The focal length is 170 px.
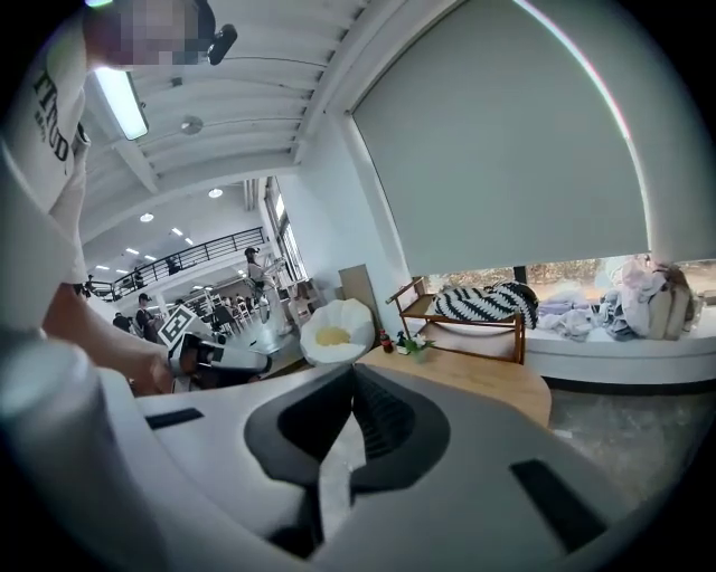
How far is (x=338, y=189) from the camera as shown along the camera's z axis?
5.541 ft

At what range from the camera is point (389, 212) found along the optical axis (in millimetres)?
1522

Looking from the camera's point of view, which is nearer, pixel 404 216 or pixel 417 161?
pixel 417 161

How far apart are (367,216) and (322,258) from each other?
132.3 cm

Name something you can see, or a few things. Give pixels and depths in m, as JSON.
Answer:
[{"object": "tabletop", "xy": [481, 381], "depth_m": 0.553}]

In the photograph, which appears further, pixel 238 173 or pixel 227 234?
pixel 227 234

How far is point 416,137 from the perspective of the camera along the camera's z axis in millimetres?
1010

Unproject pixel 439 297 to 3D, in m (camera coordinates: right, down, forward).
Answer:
(0.468, 0.086, 0.886)

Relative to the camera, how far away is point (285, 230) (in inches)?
199.27

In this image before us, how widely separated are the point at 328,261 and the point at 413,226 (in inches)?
57.34

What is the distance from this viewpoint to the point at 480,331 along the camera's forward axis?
89.7 cm

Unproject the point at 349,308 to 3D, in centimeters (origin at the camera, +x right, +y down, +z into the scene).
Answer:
(-7.0, 31.9, 200.7)

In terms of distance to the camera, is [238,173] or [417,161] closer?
[417,161]

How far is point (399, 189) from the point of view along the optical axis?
4.369 feet

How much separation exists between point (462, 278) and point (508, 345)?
0.780m

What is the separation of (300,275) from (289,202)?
2.419 metres

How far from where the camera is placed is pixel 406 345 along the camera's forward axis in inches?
32.78

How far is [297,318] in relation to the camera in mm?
2670
